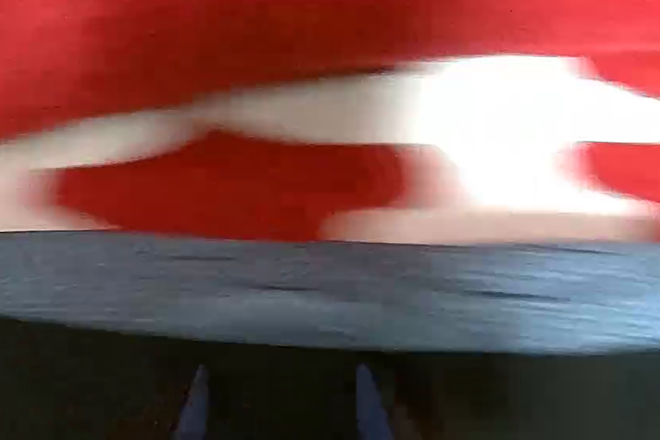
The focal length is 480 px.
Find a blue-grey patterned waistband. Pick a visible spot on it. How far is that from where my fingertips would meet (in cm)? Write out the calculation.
Where the fingertips would meet: pixel (286, 384), depth ≈ 12.9 cm
Blue-grey patterned waistband: pixel (601, 298), depth ≈ 12.6 cm
Forward = object depth - fingertip depth = 12.6 - 12.9 = -0.3 cm
Right of the fingertips ≈ 9.7 cm
Down from the fingertips ≈ -2.2 cm
Distance = √(forward² + right² + down²) = √((-0.3)² + 9.7² + (-2.2)²) = 10.0 cm
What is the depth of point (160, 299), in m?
0.140
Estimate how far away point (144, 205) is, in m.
0.173
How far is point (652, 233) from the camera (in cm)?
14.4
